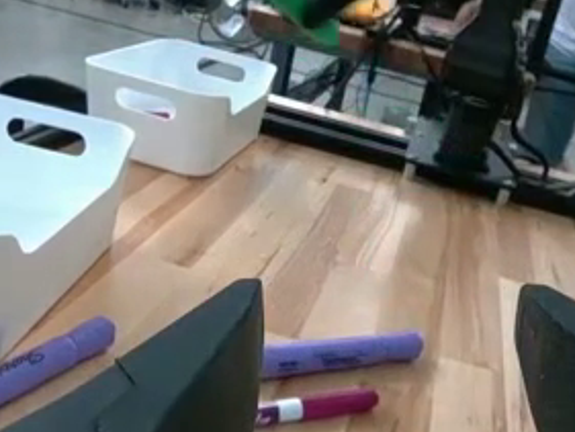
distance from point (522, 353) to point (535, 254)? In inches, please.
21.1 in
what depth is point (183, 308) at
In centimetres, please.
42.7 cm
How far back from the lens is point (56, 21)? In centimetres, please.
518.7 cm
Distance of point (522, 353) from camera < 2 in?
no
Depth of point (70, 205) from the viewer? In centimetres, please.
48.8 cm
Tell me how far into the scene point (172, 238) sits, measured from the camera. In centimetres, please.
50.9 cm
